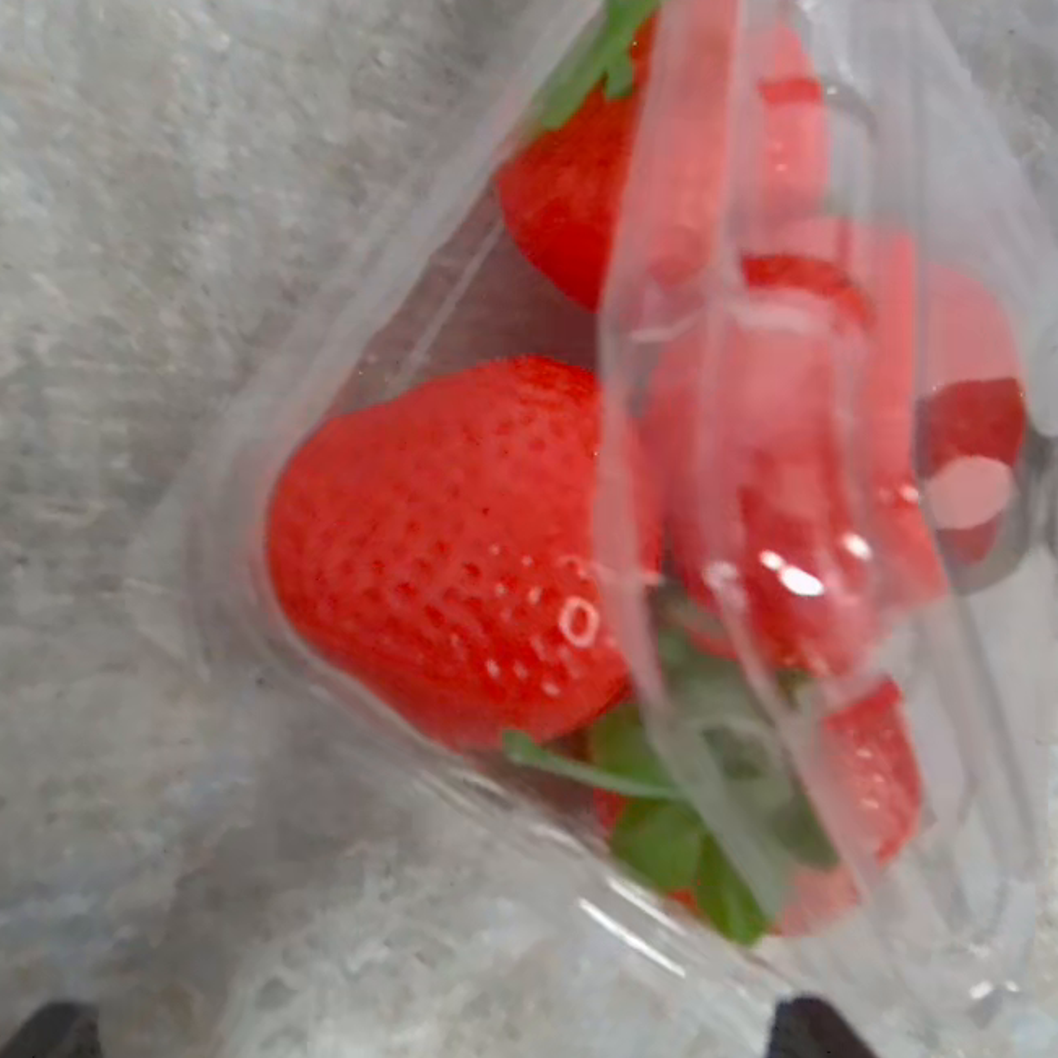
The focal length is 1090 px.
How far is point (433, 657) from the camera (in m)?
0.105
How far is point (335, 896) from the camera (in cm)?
12.9
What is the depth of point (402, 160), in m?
0.144
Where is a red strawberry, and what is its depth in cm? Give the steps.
Pixel: (436, 496)
Edges: (269, 570), (595, 546)
Apparent size = sqrt((595 - 269)**2 + (570 - 546)**2) = 327 px
Actual size ~ 3.3 cm
Depth = focal length * actual size / apparent size = 1090 * 3.3 / 327 = 11.0 cm
